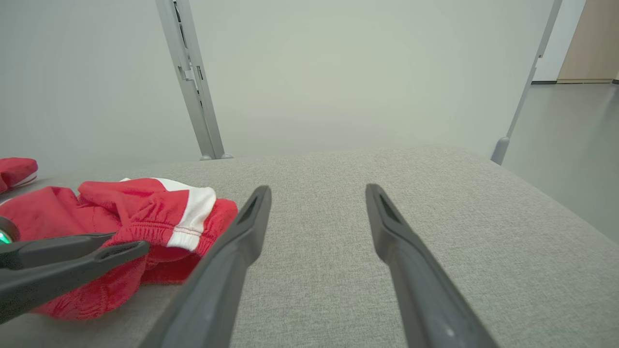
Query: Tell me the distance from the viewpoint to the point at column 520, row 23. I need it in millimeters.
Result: 619 millimeters, roughly.
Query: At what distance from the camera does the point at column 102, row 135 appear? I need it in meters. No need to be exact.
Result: About 0.71 meters from the camera.
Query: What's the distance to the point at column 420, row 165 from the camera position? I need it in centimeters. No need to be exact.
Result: Depth: 40 centimeters.
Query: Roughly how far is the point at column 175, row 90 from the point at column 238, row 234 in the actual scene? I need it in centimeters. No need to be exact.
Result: Around 72 centimeters.
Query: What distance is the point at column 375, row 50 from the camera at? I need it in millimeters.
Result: Looks like 640 millimeters.
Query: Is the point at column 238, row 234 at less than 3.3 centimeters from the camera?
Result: no
